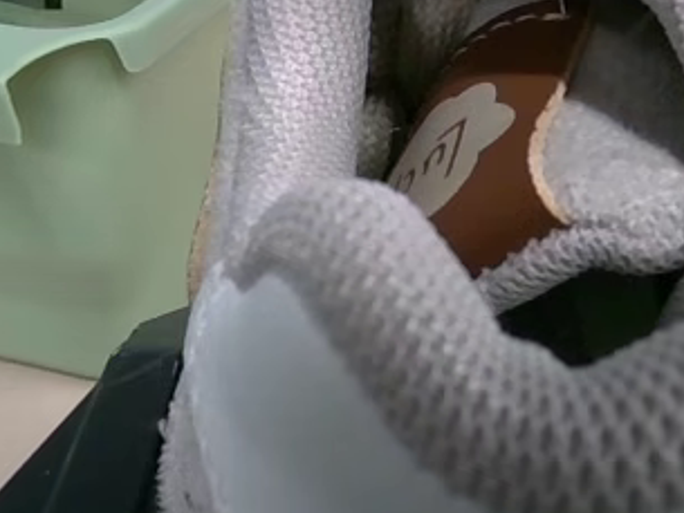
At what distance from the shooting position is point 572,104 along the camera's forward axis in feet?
0.22

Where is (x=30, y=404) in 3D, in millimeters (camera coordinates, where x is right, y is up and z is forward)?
(-113, -54, 320)

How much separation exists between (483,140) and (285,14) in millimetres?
19

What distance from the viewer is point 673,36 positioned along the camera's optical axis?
0.201ft

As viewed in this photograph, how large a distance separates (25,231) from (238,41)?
0.723ft

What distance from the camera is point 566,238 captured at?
0.06 m

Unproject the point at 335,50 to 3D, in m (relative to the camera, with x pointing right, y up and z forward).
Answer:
(-0.001, 0.017, 0.072)

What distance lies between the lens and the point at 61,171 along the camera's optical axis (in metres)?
0.27

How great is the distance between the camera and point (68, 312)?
11.78 inches

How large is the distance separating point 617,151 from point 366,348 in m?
0.02

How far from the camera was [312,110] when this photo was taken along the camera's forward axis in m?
0.07

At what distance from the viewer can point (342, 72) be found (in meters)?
0.07

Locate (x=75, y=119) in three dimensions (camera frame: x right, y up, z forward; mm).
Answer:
(-78, 40, 262)

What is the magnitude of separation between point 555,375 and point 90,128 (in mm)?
234

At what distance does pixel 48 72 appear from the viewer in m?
0.25

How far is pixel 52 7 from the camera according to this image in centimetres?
34.9
